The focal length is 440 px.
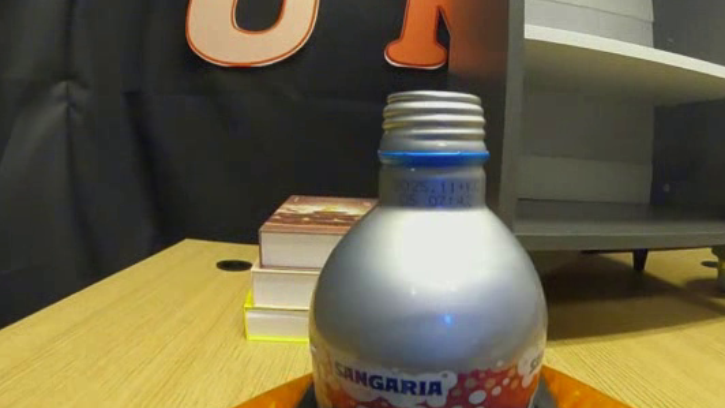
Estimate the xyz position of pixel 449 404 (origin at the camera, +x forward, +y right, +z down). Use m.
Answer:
(0.090, 0.018, 0.053)

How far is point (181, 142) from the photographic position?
82.8cm

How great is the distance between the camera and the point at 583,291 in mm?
578

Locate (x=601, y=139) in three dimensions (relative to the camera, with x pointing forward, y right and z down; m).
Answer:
(0.627, 0.387, -0.116)

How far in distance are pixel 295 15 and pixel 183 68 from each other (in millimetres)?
258

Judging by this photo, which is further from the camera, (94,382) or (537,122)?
(537,122)

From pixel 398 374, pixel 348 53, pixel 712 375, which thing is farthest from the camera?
pixel 348 53

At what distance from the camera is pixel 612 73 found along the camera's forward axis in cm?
42.6

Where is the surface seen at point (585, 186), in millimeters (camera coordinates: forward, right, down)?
(641, 359, -29)

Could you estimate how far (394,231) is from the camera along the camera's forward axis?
10.2 cm

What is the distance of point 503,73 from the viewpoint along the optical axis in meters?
0.351

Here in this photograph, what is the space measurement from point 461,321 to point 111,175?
3.030 feet

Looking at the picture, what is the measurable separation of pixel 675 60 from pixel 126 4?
0.992 m

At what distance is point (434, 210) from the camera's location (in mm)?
102

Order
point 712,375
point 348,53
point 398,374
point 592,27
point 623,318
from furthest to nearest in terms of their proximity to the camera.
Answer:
point 348,53, point 592,27, point 623,318, point 712,375, point 398,374

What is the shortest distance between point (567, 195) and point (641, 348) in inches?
13.10

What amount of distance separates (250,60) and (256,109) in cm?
10.8

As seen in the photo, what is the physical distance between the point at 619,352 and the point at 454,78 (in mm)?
463

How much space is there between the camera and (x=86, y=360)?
12.62 inches

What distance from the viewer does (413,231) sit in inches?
3.96

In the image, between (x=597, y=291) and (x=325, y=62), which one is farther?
(x=325, y=62)

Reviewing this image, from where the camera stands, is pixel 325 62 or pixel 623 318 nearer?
pixel 623 318

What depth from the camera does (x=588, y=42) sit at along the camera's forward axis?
34.3 cm
